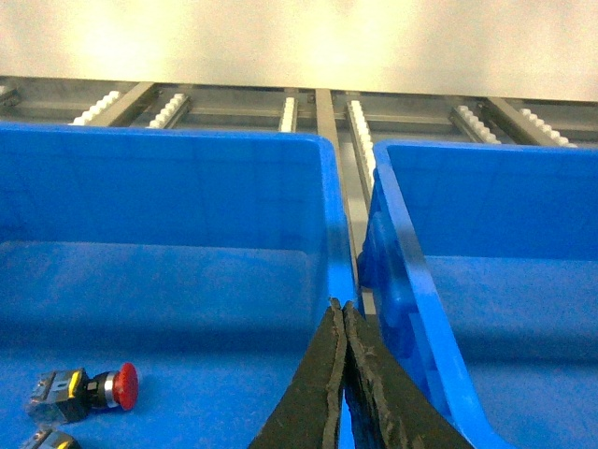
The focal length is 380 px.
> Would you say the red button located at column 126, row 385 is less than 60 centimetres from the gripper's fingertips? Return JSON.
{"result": true}
